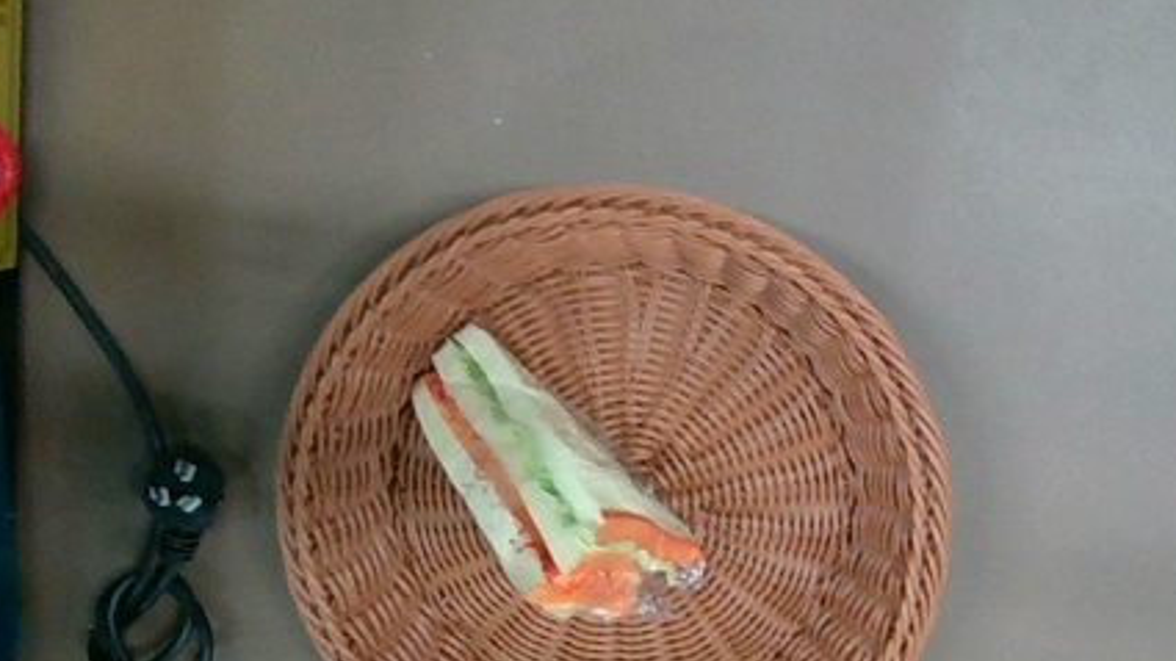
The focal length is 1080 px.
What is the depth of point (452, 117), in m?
0.486
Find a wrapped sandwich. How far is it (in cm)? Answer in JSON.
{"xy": [549, 474], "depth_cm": 43.3}
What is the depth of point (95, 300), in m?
0.508
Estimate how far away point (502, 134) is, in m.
0.486
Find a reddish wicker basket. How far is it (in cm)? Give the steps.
Position in the image: (825, 623)
Edges: (278, 506), (950, 506)
Span in the image = 950 - 278 = 672 px
Real span ≈ 29.3 cm
Depth = focal length · real span / span in the image = 1080 · 29.3 / 672 = 47.1 cm
